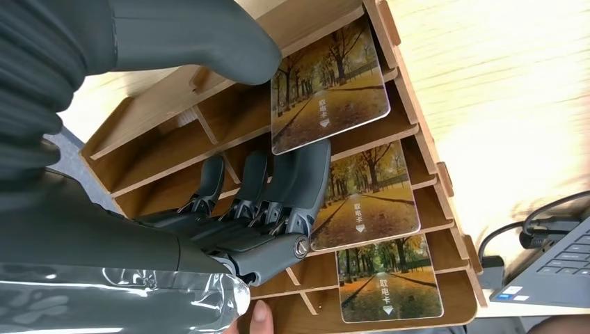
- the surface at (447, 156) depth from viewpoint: 293 mm
